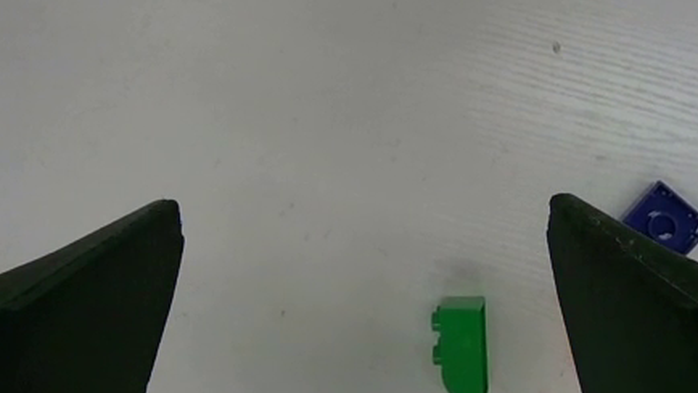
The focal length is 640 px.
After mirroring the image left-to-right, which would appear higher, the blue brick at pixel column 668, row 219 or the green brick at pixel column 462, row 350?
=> The blue brick.
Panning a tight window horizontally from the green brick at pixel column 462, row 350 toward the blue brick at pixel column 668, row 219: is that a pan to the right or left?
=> Right.
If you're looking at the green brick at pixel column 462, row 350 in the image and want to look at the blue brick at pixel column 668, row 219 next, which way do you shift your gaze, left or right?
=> Right.
